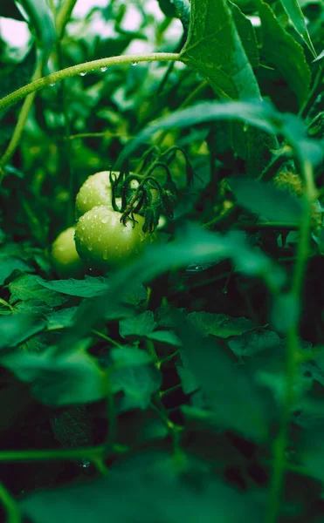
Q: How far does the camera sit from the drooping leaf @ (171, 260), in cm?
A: about 35.9 centimeters
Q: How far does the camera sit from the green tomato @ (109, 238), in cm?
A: about 59.4 centimeters
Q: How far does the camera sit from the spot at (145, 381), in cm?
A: about 42.6 centimeters
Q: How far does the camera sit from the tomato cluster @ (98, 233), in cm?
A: about 59.7 centimeters
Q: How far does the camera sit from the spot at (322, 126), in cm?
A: about 57.0 centimeters
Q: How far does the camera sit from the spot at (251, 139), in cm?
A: about 57.2 centimeters
